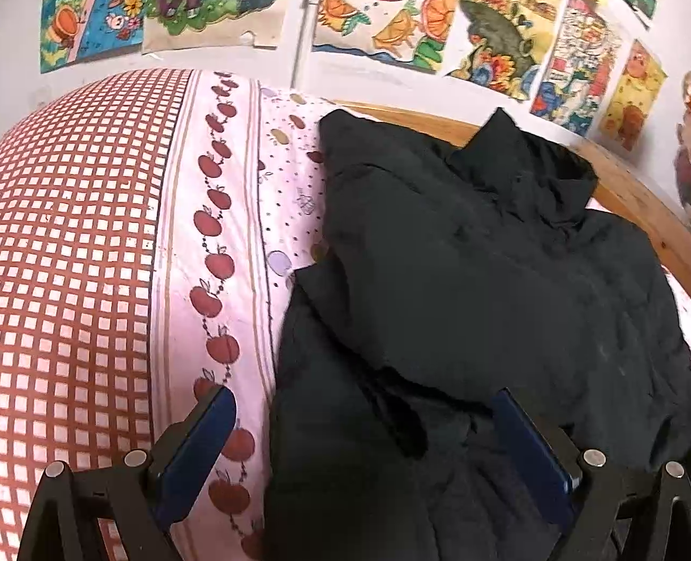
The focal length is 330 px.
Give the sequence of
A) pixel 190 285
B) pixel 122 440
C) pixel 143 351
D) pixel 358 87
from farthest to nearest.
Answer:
pixel 358 87
pixel 190 285
pixel 143 351
pixel 122 440

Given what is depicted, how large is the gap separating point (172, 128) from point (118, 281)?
11.9cm

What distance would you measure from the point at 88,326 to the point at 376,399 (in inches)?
5.77

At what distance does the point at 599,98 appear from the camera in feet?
2.048

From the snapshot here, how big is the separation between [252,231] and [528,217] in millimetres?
343

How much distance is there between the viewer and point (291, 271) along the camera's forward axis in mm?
215

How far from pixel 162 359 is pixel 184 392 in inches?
0.73

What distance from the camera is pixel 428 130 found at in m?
0.580

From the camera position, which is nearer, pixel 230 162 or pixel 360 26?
pixel 230 162

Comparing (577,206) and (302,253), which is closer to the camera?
(302,253)

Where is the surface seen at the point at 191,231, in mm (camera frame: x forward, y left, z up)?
(173, 87, 28)

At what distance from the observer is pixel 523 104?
63.1 centimetres

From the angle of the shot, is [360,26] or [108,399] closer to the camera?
[108,399]

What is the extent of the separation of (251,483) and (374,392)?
0.256 feet

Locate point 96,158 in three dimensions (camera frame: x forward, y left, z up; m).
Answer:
(0.148, 0.150, 0.076)

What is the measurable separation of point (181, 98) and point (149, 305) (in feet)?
0.572

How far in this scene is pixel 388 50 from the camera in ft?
1.663

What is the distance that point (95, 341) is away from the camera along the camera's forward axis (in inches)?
4.59

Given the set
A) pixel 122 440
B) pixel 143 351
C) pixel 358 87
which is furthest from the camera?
pixel 358 87

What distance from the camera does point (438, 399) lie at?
15.9 cm

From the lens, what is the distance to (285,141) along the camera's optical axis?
27.4 centimetres

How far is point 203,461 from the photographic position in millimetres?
82

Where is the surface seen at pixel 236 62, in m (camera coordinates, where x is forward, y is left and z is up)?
(0.465, 0.193, 0.379)
